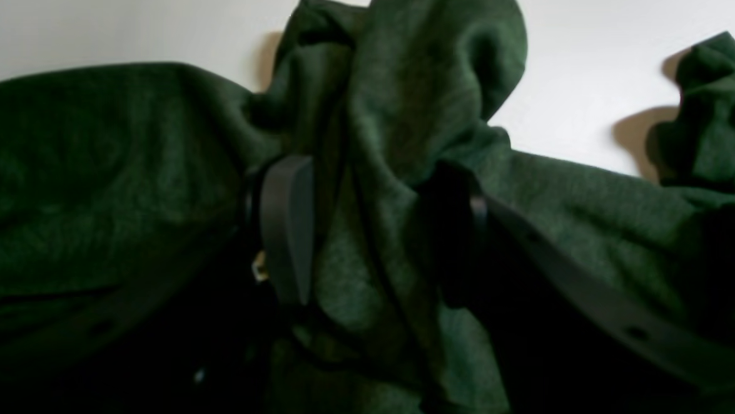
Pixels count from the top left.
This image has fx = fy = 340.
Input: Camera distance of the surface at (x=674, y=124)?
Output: around 6.4 inches
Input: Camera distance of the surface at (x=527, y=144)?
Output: around 6.5 inches
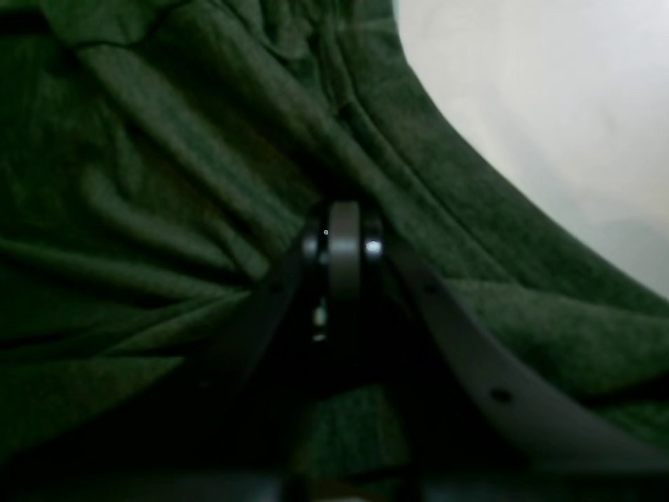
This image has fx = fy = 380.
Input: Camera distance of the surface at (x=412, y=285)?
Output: around 3.3 inches
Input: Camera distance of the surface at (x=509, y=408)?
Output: around 2.1 inches
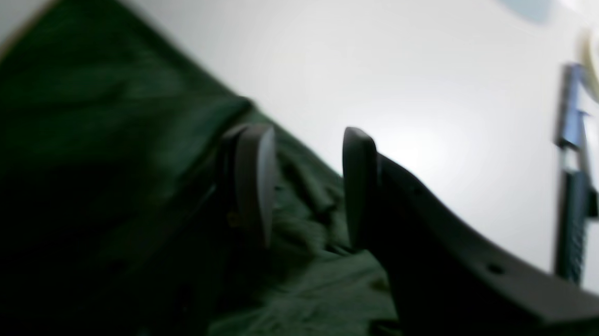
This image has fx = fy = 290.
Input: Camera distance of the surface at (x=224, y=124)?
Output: around 6.8 inches
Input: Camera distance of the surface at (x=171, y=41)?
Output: around 6.6 inches
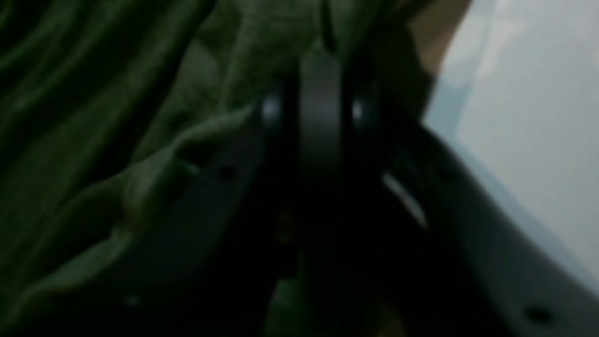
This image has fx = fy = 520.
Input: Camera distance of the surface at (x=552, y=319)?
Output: around 2.2 inches
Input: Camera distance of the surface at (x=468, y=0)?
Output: around 4.9 inches
